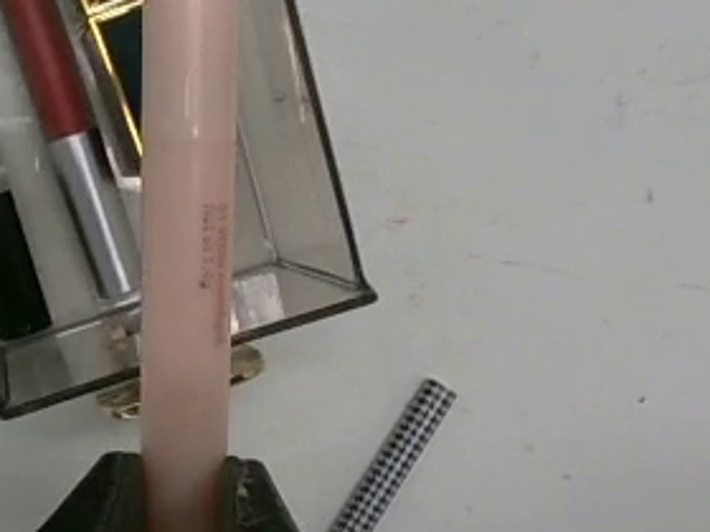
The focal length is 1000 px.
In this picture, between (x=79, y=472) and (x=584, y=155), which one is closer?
(x=79, y=472)

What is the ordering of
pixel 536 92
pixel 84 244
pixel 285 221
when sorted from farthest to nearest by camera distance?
pixel 536 92
pixel 285 221
pixel 84 244

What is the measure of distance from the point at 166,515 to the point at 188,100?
0.06 m

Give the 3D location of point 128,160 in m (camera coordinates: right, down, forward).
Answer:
(-0.055, -0.025, 0.239)

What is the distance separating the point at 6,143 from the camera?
239mm

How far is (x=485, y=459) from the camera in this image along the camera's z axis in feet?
0.95

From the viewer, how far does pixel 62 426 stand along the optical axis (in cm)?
24.7

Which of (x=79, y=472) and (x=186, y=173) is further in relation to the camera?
(x=79, y=472)

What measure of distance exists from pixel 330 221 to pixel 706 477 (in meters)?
0.15

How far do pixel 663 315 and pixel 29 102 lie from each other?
0.624 feet

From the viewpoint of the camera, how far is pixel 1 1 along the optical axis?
0.22 m

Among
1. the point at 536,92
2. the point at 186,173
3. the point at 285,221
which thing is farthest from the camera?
the point at 536,92

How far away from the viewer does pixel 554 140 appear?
29.1 cm

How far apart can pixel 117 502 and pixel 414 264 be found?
171 mm

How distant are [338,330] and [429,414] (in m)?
0.03

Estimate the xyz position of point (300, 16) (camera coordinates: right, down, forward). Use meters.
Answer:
(-0.015, -0.064, 0.264)

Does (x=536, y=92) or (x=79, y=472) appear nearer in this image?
(x=79, y=472)

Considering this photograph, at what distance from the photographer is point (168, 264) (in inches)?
5.49

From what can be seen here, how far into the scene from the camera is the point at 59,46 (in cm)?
22.6

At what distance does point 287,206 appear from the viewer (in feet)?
0.87

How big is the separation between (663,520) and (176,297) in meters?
0.22

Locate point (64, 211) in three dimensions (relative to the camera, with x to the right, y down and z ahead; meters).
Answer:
(-0.072, -0.014, 0.244)

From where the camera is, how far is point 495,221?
0.939 ft
